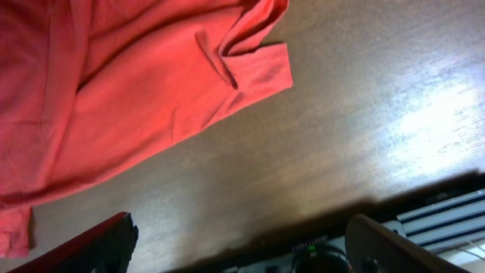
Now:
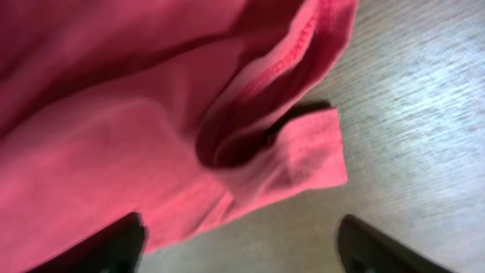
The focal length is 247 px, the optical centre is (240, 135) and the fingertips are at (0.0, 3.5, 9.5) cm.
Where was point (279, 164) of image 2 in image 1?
[258, 69]
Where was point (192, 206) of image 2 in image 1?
[209, 105]
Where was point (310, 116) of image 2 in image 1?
[272, 46]
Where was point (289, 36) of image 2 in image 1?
out of view
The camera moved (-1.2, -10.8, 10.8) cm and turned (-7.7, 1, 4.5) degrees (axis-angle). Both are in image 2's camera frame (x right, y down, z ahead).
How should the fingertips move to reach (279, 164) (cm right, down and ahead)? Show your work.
Same point in image 1: (258, 69)
Lens distortion: small
Corrected for the turn = (258, 69) rotated by (7.7, -1, -4.5) degrees = (248, 31)
Parallax in y = 31 − 164 = -133 px
Pixels from centre = 31 − 135 = -104 px
Depth = (focal length × move down − pixels from centre × move ahead) ÷ parallax = (247 × (-10.8) − (-104) × 10.8) ÷ (-133) = (-2667.6 − (-1123.2)) ÷ (-133) = -1544.4 ÷ (-133) = 11.6 cm
Right of the camera = (x − centre x) × depth ÷ focal length = (279 − 240) × 11.6 ÷ 247 = 1.8 cm
Down from the camera = (y − centre y) × depth ÷ focal length = (164 − 135) × 11.6 ÷ 247 = 1.4 cm
From the fingertips = (right, down, depth) − fingertips = (1.8, 1.4, 11.6) − (0.0, 3.5, 9.5) = (1.8, -2.1, 2.1) cm
Is that point where the fingertips would close? no
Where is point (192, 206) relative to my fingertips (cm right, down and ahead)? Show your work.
Same point in image 1: (209, 105)
Lens distortion: small
Corrected for the turn = (209, 105) rotated by (7.7, -1, -4.5) degrees = (200, 73)
Parallax in y = 73 − 206 = -133 px
Pixels from centre = 73 − 135 = -62 px
Depth = (focal length × move down − pixels from centre × move ahead) ÷ parallax = (247 × (-10.8) − (-62) × 10.8) ÷ (-133) = (-2667.6 − (-669.6)) ÷ (-133) = -1998 ÷ (-133) = 15.0 cm
Right of the camera = (x − centre x) × depth ÷ focal length = (192 − 240) × 15.0 ÷ 247 = -2.9 cm
Down from the camera = (y − centre y) × depth ÷ focal length = (206 − 135) × 15.0 ÷ 247 = 4.3 cm
From the fingertips = (right, down, depth) − fingertips = (-2.9, 4.3, 15.0) − (0.0, 3.5, 9.5) = (-2.9, 0.8, 5.5) cm
Is that point where the fingertips would close? no
